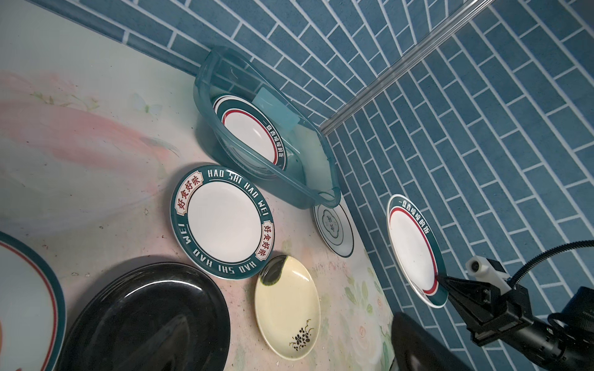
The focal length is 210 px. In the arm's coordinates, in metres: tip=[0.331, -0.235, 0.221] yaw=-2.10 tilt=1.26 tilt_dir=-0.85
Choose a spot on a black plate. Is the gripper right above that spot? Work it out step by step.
Black plate: pixel (153, 323)
Spot straight below the gripper: (141, 355)
Gap right in the picture ≈ -0.001 m
Gap up in the picture ≈ 0.026 m
Picture right, in the arm's axes = (cos(yaw), sin(yaw)) = (cos(-2.10), sin(-2.10)) = (-0.505, -0.863)
Picture up, in the arm's axes = (-sin(yaw), cos(yaw)) = (0.863, -0.505)
Move = gap right × picture right + gap up × picture up = -0.001 × (-0.505, -0.863) + 0.026 × (0.863, -0.505) = (0.023, -0.012) m
Goal = tip + move = (0.331, -0.235) + (0.023, -0.012) = (0.354, -0.247) m
Length of the move = √(0.023² + (-0.012)²) = 0.026 m
Lined up (within 0.02 m)? 0.026 ≥ 0.02, so no
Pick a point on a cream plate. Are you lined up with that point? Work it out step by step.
Cream plate: pixel (287, 302)
Spot straight below the gripper: (141, 355)
Gap right in the picture ≈ 0.201 m
Gap up in the picture ≈ 0.079 m
Picture right, in the arm's axes = (cos(yaw), sin(yaw)) = (cos(-2.10), sin(-2.10)) = (-0.505, -0.863)
Picture up, in the arm's axes = (-sin(yaw), cos(yaw)) = (0.863, -0.505)
Move = gap right × picture right + gap up × picture up = 0.201 × (-0.505, -0.863) + 0.079 × (0.863, -0.505) = (-0.033, -0.213) m
Goal = tip + move = (0.331, -0.235) + (-0.033, -0.213) = (0.298, -0.448) m
Length of the move = √((-0.033)² + (-0.213)²) = 0.216 m
Lined up (within 0.02 m)? 0.216 ≥ 0.02, so no
